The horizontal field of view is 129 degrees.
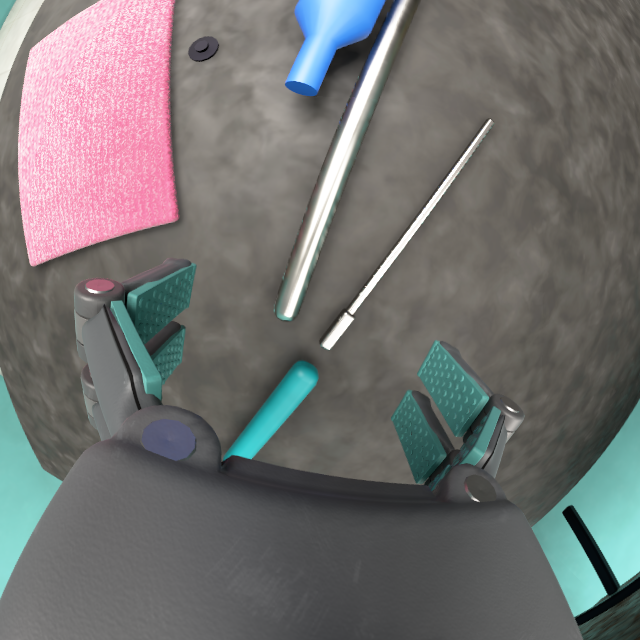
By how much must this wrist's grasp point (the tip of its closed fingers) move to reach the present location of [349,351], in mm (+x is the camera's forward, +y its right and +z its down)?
(136, 34, 15)

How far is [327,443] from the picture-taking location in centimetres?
31.0

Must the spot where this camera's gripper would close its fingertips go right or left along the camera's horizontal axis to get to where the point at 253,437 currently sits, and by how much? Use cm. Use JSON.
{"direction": "left", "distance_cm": 6.2}

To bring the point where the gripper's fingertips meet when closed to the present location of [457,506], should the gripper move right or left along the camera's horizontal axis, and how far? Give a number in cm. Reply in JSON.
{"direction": "right", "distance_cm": 3.0}

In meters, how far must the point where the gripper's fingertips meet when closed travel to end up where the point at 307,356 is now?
0.138

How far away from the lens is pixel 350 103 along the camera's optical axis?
0.167 m

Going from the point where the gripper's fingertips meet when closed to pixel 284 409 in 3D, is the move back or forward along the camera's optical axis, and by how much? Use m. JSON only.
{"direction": "forward", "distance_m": 0.128}

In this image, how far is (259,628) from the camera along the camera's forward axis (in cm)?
1.5

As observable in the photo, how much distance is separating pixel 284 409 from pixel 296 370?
4.2cm

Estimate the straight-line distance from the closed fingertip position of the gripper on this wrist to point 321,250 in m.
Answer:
0.112

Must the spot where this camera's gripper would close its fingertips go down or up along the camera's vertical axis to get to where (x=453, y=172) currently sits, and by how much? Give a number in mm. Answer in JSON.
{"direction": "up", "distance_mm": 137}

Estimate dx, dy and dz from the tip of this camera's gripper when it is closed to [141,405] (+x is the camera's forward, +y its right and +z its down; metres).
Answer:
(-0.085, -0.026, 0.001)

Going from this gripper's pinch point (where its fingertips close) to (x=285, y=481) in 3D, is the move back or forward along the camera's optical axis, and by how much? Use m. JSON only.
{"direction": "back", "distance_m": 0.089}

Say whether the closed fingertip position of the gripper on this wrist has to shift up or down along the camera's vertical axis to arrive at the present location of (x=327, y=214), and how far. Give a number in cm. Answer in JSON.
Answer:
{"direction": "up", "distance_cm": 9.1}

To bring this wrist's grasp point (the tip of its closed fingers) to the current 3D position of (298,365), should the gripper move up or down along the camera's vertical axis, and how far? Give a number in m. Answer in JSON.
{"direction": "down", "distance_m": 0.026}

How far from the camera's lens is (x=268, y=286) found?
23.7 cm

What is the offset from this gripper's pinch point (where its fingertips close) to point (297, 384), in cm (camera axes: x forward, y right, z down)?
(11.7, -1.3, 4.2)

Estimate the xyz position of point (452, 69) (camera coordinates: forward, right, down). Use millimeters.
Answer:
(164, 118, -224)

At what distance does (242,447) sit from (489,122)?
1.316 ft
